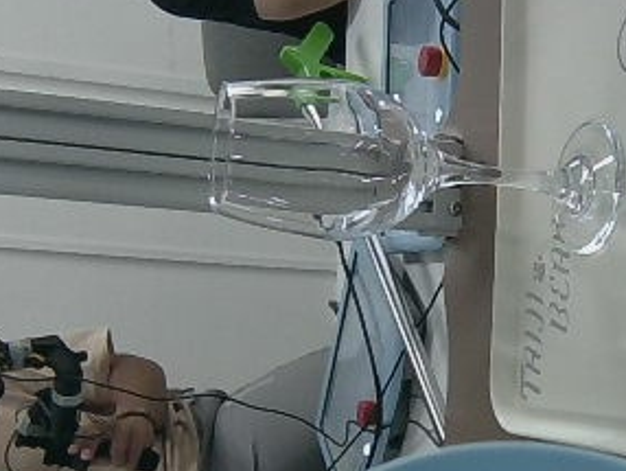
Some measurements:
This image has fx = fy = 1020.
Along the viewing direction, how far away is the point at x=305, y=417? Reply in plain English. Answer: It's 149.6 cm away.
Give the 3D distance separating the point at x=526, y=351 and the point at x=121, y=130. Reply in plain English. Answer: roughly 28.0 cm
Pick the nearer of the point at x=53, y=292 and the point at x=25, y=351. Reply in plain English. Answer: The point at x=25, y=351 is the nearer one.
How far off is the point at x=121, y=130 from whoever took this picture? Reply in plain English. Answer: Looks like 64.6 cm.
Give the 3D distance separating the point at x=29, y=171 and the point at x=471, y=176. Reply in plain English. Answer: ~27.6 cm
